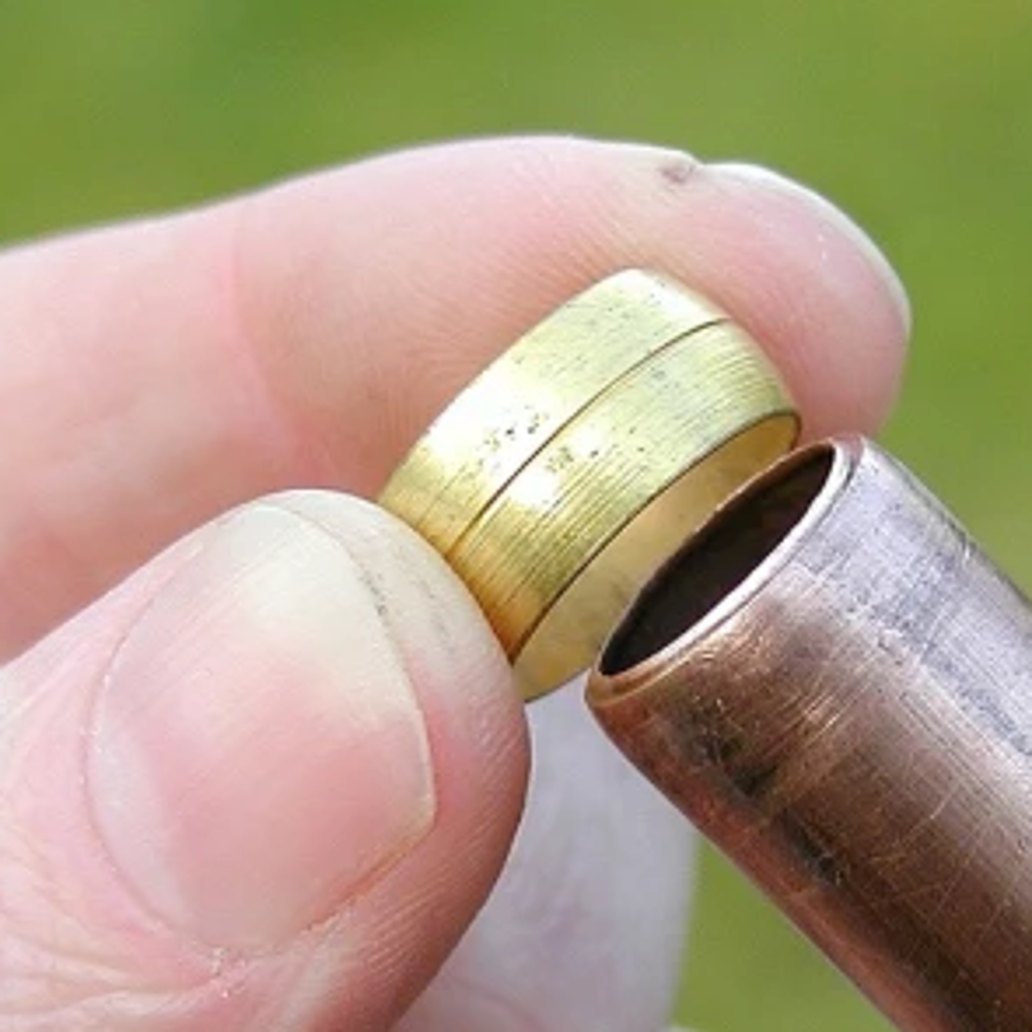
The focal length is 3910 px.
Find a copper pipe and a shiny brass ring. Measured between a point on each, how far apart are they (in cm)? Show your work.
Copper pipe: pixel (1005, 855), depth ≈ 15.8 cm
Shiny brass ring: pixel (589, 463), depth ≈ 16.5 cm
Difference in the image plane ≈ 2.3 cm
Depth difference = 16.5 - 15.8 = 0.7 cm
Distance = √(difference in the image plane² + depth difference²) = √(2.3² + 0.7²) = 2.4 cm
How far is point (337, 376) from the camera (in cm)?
21.3
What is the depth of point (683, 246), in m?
0.201
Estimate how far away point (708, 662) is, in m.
0.153
